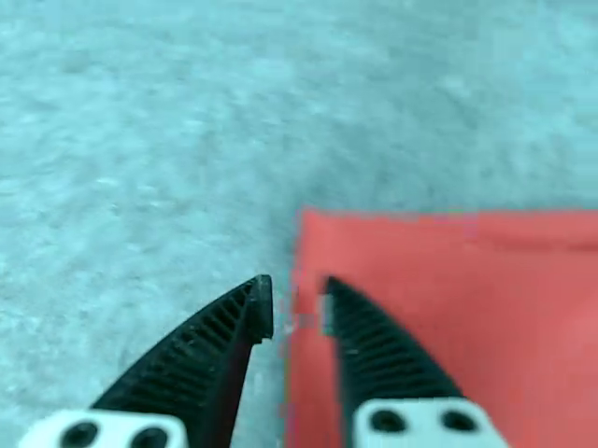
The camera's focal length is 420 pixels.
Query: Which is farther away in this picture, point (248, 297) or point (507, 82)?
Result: point (507, 82)
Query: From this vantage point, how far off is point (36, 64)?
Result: about 14.2cm
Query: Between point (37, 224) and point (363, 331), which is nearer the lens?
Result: point (363, 331)
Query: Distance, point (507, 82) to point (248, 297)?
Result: about 13.2cm
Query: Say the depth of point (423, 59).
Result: about 16.1cm
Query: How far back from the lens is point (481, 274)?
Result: about 15.1cm
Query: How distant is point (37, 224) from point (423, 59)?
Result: about 15.1cm
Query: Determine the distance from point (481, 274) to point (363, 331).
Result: about 6.9cm
